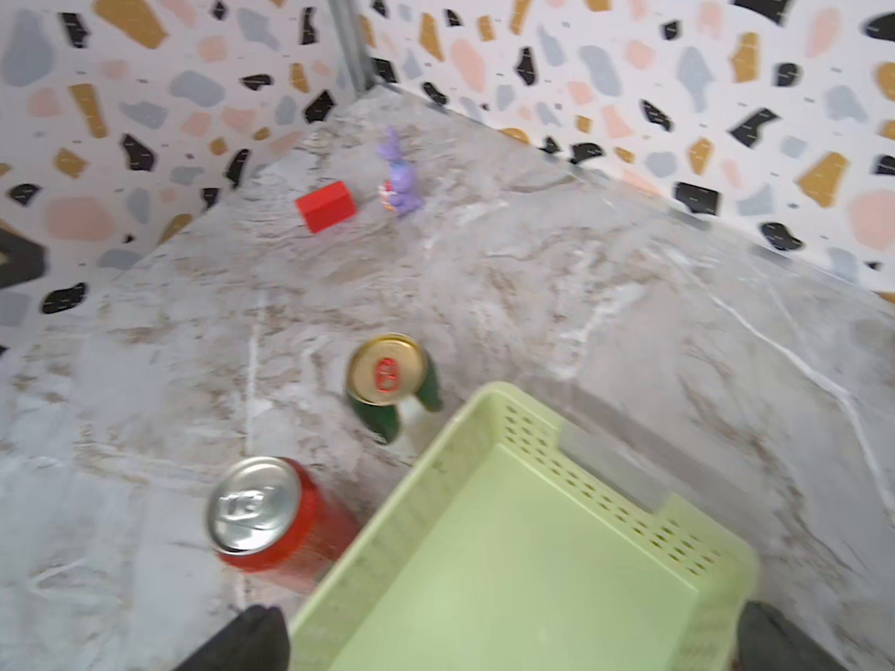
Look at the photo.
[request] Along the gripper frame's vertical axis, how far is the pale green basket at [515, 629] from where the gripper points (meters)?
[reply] The up/down move of the end effector in its own frame that lines it up with the pale green basket at [515, 629] is 0.227 m down.
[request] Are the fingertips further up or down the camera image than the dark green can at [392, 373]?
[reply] In the camera image, the fingertips appear further down.
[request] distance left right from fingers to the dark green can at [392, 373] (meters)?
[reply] For the dark green can at [392, 373]: 0.083 m to the left.
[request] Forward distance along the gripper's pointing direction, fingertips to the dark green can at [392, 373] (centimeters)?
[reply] Roughly 22.1 cm ahead of the tips.
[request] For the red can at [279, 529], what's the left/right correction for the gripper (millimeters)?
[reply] Roughly 135 mm to the left.
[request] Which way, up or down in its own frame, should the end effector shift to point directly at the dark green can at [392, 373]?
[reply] In the gripper frame, the vertical direction toward the dark green can at [392, 373] is down.
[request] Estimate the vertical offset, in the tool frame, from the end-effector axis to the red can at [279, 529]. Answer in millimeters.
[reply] The up/down offset of the red can at [279, 529] from the tool axis, in gripper coordinates, is 116 mm down.
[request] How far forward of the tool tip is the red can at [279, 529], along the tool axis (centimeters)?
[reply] About 14.0 cm, forward only.
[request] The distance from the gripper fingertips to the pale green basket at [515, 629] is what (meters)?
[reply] Approximately 0.278 m.
